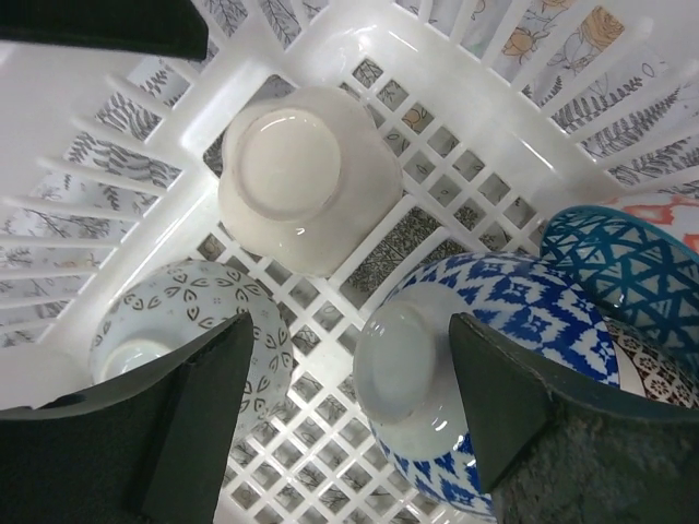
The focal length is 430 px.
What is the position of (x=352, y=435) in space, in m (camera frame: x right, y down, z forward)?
(-0.001, 0.101, 0.256)

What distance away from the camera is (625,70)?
0.801 ft

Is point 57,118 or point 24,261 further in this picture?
point 24,261

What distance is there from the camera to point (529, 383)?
0.276 ft

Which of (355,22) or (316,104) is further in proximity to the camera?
(355,22)

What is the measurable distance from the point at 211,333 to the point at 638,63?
0.904 feet

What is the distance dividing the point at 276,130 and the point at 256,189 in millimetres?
28

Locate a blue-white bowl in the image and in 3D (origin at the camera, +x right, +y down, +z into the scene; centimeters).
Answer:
(513, 307), at (5.5, 1.4, 14.7)

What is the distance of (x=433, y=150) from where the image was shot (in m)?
0.248

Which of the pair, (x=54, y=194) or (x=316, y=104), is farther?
(x=54, y=194)

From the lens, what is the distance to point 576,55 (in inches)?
9.74

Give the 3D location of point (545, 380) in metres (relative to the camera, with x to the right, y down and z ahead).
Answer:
(0.038, 0.022, 0.084)

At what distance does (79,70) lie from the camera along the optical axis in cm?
14.9

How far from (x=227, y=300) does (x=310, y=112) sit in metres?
0.099

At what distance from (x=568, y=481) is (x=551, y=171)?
0.212m

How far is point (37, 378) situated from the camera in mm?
227

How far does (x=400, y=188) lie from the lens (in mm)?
212

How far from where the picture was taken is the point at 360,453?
0.256 m
